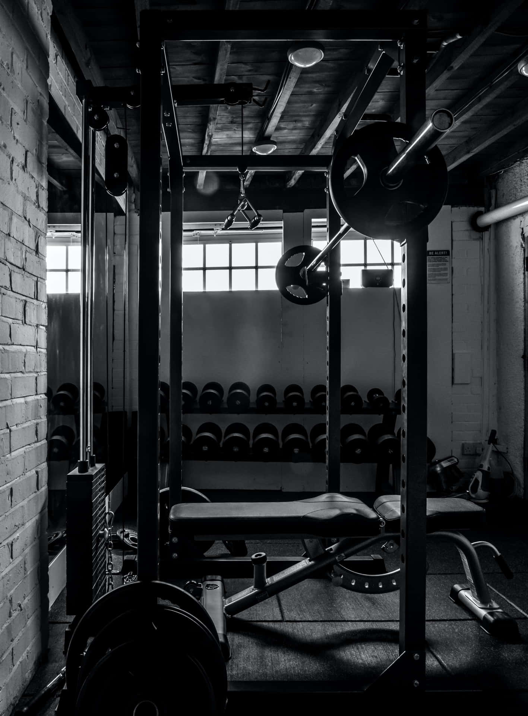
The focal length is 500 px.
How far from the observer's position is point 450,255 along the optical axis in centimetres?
437

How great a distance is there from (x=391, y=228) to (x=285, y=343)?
122 inches

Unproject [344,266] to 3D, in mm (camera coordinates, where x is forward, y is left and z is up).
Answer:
(4809, -775, 881)

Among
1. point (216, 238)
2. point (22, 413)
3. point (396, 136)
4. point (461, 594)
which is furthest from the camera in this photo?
point (216, 238)

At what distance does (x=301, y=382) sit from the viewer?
444 centimetres

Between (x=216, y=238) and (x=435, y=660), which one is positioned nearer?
(x=435, y=660)

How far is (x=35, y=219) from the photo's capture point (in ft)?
5.53

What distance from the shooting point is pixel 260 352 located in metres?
4.44

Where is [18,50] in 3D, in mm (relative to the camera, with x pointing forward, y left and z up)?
(1521, 747, 935)

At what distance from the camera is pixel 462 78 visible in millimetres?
2969

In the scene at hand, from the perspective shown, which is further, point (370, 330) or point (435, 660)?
point (370, 330)

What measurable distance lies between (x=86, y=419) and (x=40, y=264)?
0.55 meters

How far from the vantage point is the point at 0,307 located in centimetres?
140

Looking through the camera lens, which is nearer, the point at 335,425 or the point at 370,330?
the point at 335,425

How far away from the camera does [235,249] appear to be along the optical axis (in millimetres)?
4801

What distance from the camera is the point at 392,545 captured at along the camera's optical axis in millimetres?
2170

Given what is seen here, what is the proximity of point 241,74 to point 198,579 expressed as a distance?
2.75m

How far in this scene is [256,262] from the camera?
15.8 feet

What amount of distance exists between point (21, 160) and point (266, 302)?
297 centimetres

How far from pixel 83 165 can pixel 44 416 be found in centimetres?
88

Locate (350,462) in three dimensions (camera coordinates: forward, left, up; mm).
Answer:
(3758, -650, -783)

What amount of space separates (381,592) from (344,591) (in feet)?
1.61

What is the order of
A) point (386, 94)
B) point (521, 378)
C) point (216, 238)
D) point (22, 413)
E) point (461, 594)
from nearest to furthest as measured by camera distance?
1. point (22, 413)
2. point (461, 594)
3. point (386, 94)
4. point (521, 378)
5. point (216, 238)
